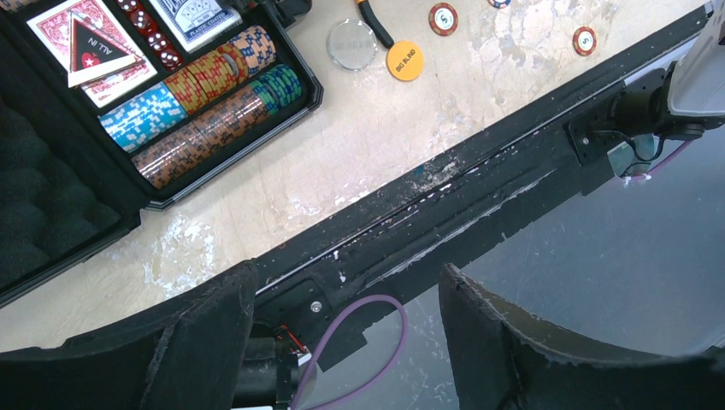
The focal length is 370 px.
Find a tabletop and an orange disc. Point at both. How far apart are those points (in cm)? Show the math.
Tabletop: pixel (368, 144), depth ≈ 45.5 cm
Orange disc: pixel (404, 60), depth ≈ 45.3 cm
Difference across the image ≈ 11.4 cm
Depth difference = 45.5 - 45.3 = 0.2 cm
Distance = √(difference across the image² + depth difference²) = √(11.4² + 0.2²) = 11.4 cm
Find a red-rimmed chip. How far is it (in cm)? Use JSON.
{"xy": [443, 18], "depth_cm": 46.3}
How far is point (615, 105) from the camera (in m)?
0.53
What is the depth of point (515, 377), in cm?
7.4
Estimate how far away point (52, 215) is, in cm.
28.4
